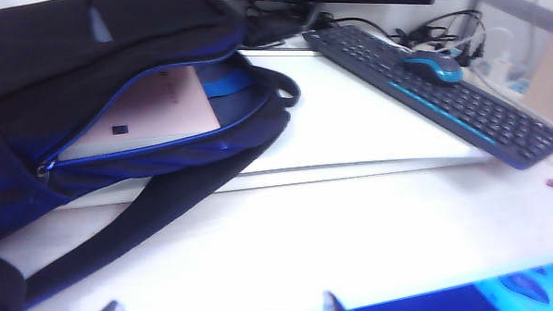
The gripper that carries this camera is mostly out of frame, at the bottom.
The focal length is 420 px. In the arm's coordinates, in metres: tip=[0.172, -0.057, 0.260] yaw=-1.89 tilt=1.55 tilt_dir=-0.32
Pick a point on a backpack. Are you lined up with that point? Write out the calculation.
Backpack: at (72, 81)
Where the gripper would land if it went straight down: below the picture
Offset right in the picture ≈ -0.150 m
Offset up in the picture ≈ 0.274 m
Picture right, in the arm's axes = (cos(yaw), sin(yaw)) = (cos(-1.89), sin(-1.89)) = (-0.314, -0.949)
Picture up, in the arm's axes = (-sin(yaw), cos(yaw)) = (0.949, -0.314)
Move = offset right × picture right + offset up × picture up = -0.150 × (-0.314, -0.949) + 0.274 × (0.949, -0.314) = (0.307, 0.056) m
Target = tip + move = (0.172, -0.057) + (0.307, 0.056) = (0.479, -0.001) m
Distance to move = √(0.307² + 0.056²) = 0.312 m
Lined up (within 0.02 m)? 0.312 ≥ 0.02, so no
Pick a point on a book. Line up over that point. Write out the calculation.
Book: at (155, 109)
Where the gripper would land if it went straight down: below the picture
Offset right in the picture ≈ -0.101 m
Offset up in the picture ≈ 0.362 m
Picture right, in the arm's axes = (cos(yaw), sin(yaw)) = (cos(-1.89), sin(-1.89)) = (-0.314, -0.949)
Picture up, in the arm's axes = (-sin(yaw), cos(yaw)) = (0.949, -0.314)
Move = offset right × picture right + offset up × picture up = -0.101 × (-0.314, -0.949) + 0.362 × (0.949, -0.314) = (0.375, -0.018) m
Target = tip + move = (0.172, -0.057) + (0.375, -0.018) = (0.547, -0.075) m
Distance to move = √(0.375² + (-0.018)²) = 0.375 m
Lined up before moving (within 0.02 m)? 0.375 ≥ 0.02, so no
